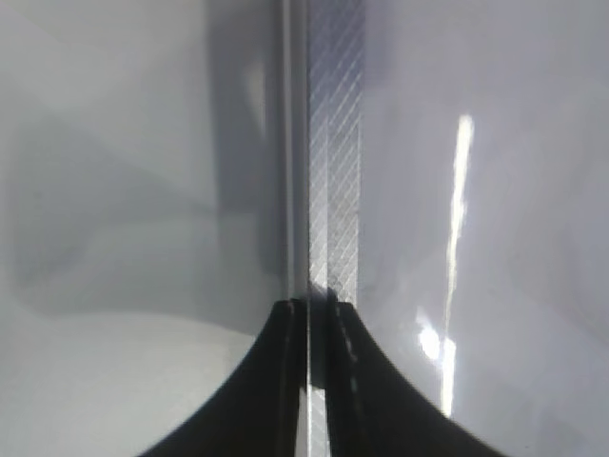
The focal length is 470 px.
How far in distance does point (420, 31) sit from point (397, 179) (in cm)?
3.7

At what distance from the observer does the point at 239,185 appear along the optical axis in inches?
4.19

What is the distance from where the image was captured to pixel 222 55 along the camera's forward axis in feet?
0.317

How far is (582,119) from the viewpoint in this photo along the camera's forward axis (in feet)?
0.488

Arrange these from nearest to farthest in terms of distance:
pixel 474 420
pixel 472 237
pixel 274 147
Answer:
pixel 274 147
pixel 472 237
pixel 474 420

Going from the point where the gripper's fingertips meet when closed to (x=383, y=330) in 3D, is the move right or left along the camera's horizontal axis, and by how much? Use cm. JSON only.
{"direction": "right", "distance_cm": 2.0}

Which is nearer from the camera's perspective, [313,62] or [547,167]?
[313,62]

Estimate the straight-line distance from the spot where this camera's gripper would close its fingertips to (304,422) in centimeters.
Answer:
2.3

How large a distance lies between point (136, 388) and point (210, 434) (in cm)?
4.7

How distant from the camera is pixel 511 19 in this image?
0.417 ft

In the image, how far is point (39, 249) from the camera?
0.089m

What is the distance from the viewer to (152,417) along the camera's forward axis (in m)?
0.108

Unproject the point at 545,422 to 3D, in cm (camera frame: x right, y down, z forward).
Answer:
(9.1, 7.9, 17.8)

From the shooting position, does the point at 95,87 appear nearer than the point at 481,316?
Yes

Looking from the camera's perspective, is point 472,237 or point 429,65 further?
point 472,237

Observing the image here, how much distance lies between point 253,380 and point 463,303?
3.42 inches

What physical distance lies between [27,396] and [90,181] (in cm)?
4.5

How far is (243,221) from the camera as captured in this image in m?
0.108

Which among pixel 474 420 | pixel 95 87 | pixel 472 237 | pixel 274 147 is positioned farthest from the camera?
pixel 474 420

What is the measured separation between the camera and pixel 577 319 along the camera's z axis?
17.3 centimetres

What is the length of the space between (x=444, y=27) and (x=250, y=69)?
0.052 meters

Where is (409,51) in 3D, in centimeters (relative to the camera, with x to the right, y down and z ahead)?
(2.6, -4.0, 11.6)

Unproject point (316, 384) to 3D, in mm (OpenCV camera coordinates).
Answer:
(3, 45, 124)

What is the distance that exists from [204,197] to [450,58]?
7.3cm

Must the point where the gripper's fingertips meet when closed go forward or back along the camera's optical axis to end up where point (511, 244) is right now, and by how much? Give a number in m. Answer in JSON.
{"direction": "forward", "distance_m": 0.029}

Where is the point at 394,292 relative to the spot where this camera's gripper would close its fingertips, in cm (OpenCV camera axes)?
(2.3, -1.3, 1.3)

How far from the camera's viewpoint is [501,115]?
0.439 ft
